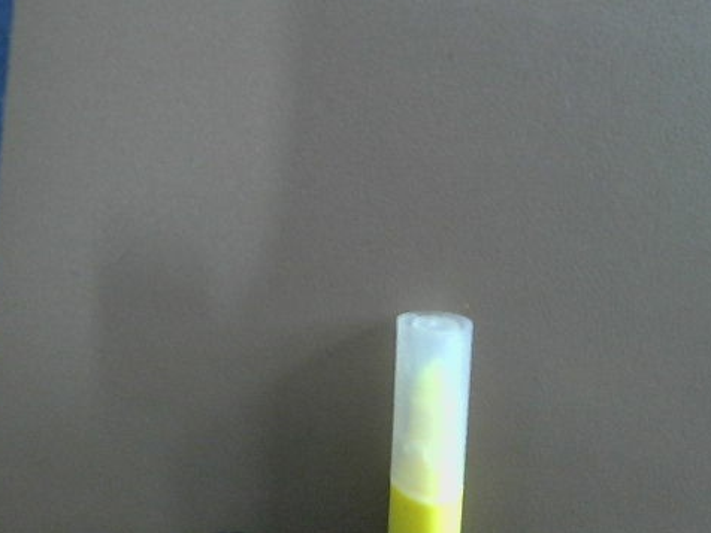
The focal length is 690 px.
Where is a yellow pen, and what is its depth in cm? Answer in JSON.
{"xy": [432, 429], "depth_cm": 14.0}
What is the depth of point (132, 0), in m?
0.144
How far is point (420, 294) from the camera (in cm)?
15.1
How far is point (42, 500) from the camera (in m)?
0.155
